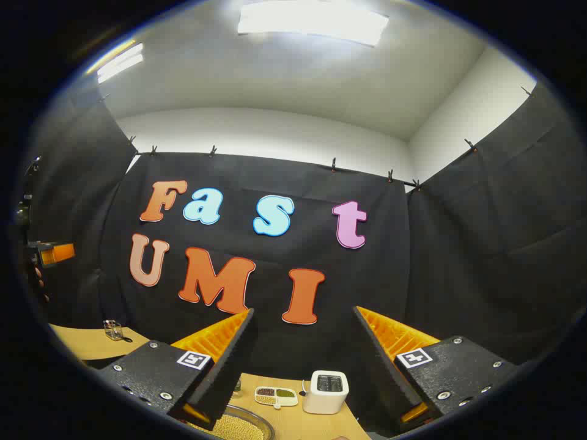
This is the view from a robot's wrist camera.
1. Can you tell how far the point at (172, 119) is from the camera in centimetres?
201 cm
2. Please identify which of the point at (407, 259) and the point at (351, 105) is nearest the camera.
The point at (407, 259)
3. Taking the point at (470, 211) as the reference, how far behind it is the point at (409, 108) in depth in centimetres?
133 cm
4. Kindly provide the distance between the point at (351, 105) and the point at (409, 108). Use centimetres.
86 cm
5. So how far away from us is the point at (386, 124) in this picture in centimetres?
244 cm
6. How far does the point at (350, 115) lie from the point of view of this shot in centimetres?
237 cm
